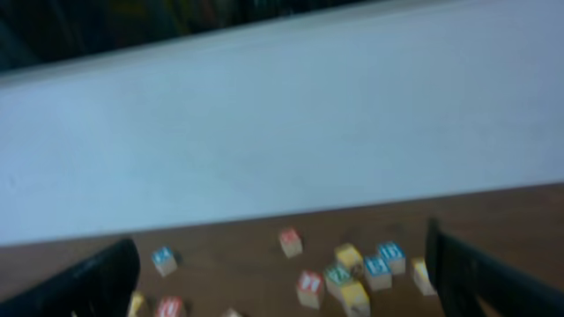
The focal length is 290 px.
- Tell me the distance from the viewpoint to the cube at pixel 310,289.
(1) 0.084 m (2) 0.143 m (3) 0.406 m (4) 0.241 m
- (3) 0.406 m
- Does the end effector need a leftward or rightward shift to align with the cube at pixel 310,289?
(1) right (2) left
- (1) right
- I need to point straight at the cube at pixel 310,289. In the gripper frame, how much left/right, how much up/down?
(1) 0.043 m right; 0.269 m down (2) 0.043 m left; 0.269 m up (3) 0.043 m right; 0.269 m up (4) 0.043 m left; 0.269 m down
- (1) 0.043 m right; 0.269 m down
